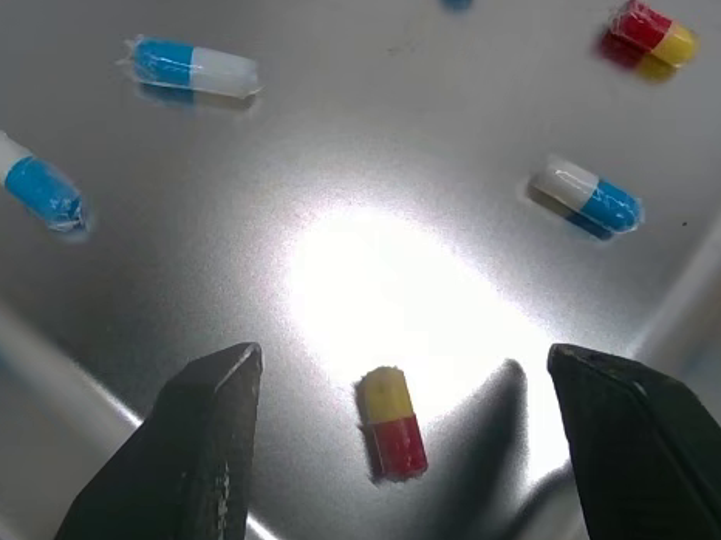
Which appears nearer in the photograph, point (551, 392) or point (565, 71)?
point (551, 392)

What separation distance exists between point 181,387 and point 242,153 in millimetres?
47

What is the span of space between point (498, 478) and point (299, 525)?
0.116 ft

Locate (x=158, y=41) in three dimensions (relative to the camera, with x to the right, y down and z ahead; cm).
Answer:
(-3.7, -4.1, 11.3)

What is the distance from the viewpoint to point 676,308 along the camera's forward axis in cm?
11.9

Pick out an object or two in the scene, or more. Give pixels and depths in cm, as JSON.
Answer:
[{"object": "red-and-yellow capsule", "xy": [393, 423], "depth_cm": 10.0}]

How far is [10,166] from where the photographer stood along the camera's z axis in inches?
4.11

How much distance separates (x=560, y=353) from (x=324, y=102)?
0.065 m

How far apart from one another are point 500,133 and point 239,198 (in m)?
0.054

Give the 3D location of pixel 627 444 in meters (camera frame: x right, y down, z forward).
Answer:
(0.036, 0.023, 0.080)

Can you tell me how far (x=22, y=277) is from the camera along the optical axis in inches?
4.06

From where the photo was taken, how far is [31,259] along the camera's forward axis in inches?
4.11

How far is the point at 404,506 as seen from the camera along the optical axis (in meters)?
0.101

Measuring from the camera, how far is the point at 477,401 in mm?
108

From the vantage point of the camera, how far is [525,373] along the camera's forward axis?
0.111 meters

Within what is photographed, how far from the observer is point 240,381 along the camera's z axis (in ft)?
0.320

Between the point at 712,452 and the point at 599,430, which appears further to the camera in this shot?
the point at 599,430

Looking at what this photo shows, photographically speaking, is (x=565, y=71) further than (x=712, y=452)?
Yes
